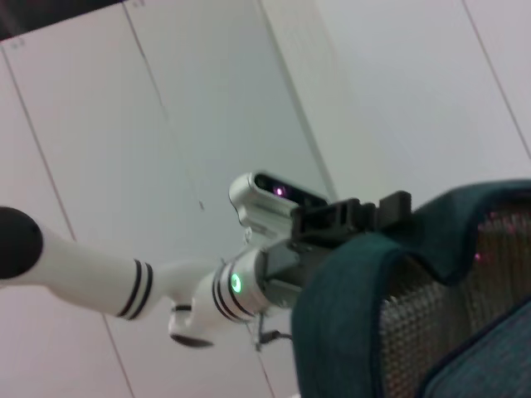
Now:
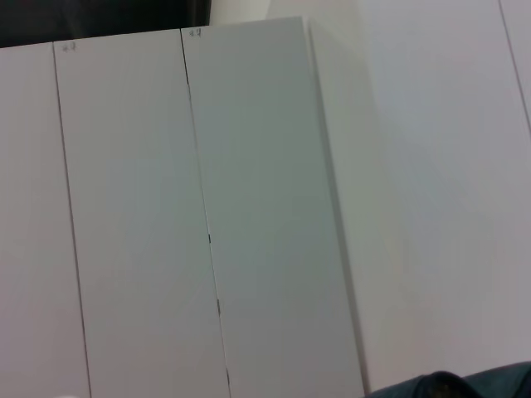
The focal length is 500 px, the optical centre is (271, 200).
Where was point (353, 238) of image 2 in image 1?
[333, 172]
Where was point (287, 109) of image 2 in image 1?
[245, 63]
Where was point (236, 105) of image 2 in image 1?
[195, 69]
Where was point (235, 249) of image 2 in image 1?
[225, 207]
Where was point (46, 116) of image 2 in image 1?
[13, 116]
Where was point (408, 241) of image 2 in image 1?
[383, 161]
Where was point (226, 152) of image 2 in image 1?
[196, 117]
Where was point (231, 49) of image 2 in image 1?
[178, 13]
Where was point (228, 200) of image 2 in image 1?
[208, 161]
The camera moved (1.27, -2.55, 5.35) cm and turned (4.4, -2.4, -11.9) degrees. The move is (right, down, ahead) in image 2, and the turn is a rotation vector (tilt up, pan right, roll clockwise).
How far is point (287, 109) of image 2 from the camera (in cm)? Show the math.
Same point in image 1: (245, 63)
Lens distortion: small
Corrected for the turn = (245, 63) rotated by (-4.4, 2.4, 11.9) degrees = (290, 103)
Shift in y = 103 − 109 = -6 px, too small to triangulate
Depth ≈ 137.3 cm
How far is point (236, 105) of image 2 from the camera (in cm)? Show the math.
Same point in image 1: (195, 69)
Lens distortion: small
Corrected for the turn = (195, 69) rotated by (-4.4, 2.4, 11.9) degrees = (241, 99)
Shift in y = 99 − 105 = -6 px, too small to triangulate
Depth ≈ 135.8 cm
